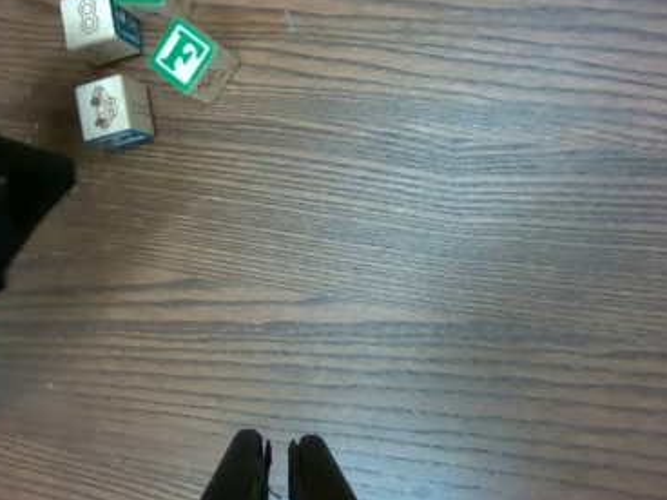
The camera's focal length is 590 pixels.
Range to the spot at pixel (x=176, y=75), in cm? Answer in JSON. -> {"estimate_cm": 29.9}
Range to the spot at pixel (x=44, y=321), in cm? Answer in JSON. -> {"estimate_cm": 35.6}
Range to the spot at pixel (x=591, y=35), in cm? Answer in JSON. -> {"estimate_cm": 28.7}
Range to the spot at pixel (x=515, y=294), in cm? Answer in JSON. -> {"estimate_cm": 29.9}
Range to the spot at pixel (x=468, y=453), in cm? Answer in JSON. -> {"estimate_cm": 30.5}
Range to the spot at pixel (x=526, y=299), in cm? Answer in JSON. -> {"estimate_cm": 29.8}
